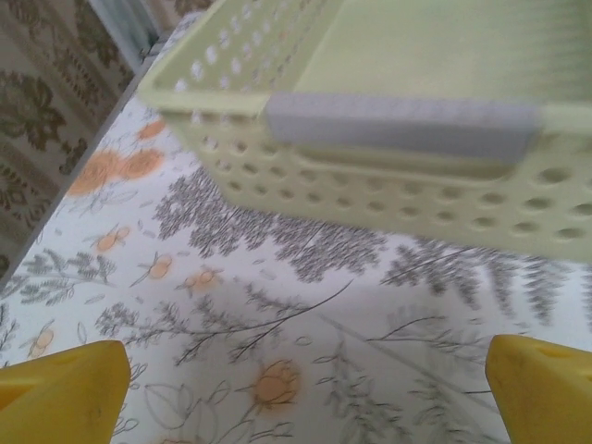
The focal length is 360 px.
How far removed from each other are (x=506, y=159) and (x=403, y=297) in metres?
0.076

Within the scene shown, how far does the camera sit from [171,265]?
7.71 inches

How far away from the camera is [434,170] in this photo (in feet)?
0.415

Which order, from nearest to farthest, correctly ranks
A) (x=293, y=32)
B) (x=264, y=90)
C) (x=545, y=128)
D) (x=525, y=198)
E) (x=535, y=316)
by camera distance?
(x=545, y=128) → (x=525, y=198) → (x=535, y=316) → (x=264, y=90) → (x=293, y=32)

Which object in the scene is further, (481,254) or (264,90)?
(264,90)

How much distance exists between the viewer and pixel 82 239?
225 mm

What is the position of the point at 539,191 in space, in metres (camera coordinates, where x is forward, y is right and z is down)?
(0.116, 0.078, -0.010)

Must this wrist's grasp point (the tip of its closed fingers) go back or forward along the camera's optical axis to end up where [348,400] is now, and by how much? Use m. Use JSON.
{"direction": "forward", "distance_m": 0.044}

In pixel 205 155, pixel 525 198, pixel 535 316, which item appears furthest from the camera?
pixel 205 155

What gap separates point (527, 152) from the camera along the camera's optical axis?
0.099 meters

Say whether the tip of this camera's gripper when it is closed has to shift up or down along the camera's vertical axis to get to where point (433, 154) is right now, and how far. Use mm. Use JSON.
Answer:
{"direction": "up", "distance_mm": 56}

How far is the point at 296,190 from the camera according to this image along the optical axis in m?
0.165

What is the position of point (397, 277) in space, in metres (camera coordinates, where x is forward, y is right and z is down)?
(0.163, 0.044, 0.025)

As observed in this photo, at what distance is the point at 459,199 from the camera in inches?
5.24

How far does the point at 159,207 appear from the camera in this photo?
226mm

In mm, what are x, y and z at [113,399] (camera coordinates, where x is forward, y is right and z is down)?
(89, -46, 44)

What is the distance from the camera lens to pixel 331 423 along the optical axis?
0.441 ft

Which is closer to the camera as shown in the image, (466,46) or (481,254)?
(481,254)

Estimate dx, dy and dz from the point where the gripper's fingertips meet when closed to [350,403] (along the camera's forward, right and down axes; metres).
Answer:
(0.043, 0.018, 0.035)

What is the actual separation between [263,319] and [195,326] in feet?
0.109

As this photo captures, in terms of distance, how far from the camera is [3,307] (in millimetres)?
205

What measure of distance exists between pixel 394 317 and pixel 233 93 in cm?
11.0

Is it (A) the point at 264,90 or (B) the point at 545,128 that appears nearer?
(B) the point at 545,128

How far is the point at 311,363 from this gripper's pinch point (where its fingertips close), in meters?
0.060

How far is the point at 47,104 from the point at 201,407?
330 millimetres

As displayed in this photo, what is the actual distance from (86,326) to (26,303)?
49 mm

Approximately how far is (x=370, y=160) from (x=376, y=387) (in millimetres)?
87
